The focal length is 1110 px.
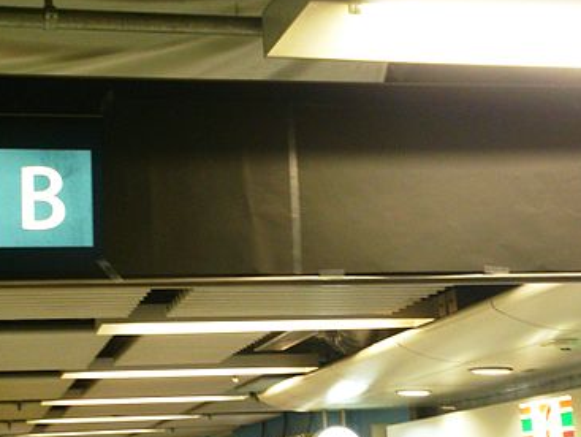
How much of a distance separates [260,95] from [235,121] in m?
0.09

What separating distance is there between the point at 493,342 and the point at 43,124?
3308mm

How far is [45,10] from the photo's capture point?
2232mm

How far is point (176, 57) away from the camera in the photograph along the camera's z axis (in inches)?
110

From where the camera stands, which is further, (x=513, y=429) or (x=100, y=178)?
(x=513, y=429)

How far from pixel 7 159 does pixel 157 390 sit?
5865 millimetres

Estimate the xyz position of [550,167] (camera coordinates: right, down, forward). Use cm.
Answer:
(59, -12, 260)

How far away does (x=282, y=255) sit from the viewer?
2.35 meters

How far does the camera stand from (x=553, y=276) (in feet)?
8.28

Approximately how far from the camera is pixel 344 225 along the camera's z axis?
2.41 m

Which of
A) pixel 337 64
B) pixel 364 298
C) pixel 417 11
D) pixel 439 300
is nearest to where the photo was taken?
pixel 417 11

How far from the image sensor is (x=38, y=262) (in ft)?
7.37

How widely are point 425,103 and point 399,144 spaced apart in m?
0.13

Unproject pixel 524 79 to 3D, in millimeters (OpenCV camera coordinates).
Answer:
(727, -431, 3518)

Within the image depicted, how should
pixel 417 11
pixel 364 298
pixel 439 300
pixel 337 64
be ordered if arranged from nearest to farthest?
pixel 417 11 < pixel 337 64 < pixel 364 298 < pixel 439 300

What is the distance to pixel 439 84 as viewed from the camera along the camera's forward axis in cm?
255

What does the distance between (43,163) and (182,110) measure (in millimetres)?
320

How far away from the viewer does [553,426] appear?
617cm

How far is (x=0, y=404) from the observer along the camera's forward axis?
8.57 metres

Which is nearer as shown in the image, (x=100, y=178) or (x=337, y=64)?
(x=100, y=178)

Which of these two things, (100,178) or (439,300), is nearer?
(100,178)

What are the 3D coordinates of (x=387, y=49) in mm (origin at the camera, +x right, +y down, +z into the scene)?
(172, -302, 2011)

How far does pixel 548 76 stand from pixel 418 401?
18.2ft
